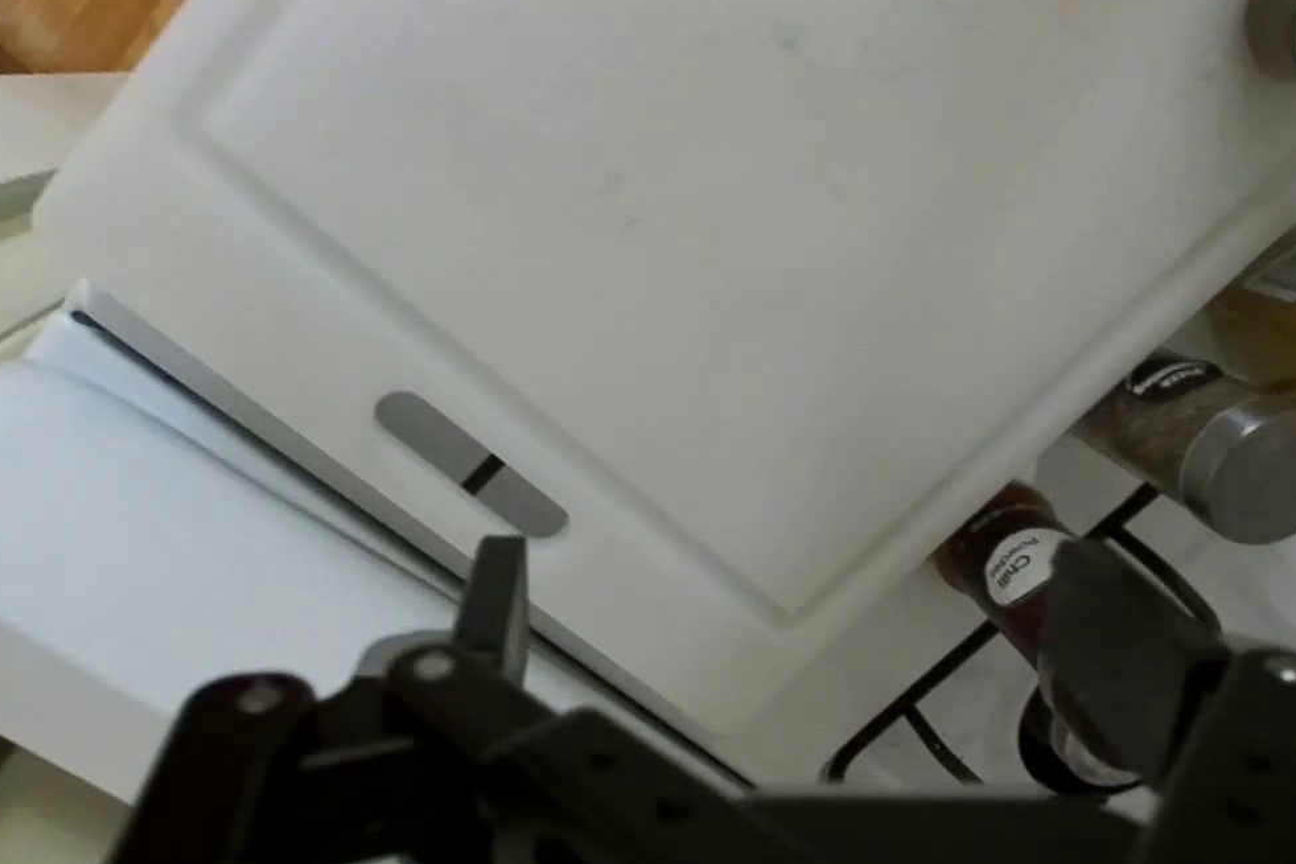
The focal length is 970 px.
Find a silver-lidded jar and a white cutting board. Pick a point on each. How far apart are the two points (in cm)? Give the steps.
Silver-lidded jar: pixel (1242, 453), depth ≈ 28.6 cm
White cutting board: pixel (755, 242), depth ≈ 29.2 cm
Difference in the image plane ≈ 15.6 cm
Depth difference = 29.2 - 28.6 = 0.6 cm
Total distance = sqrt(difference in the image plane^2 + depth difference^2) = sqrt(15.6^2 + 0.6^2) = 15.6 cm
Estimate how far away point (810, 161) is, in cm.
28.4
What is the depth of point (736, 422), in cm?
31.5
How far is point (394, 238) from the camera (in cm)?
27.9
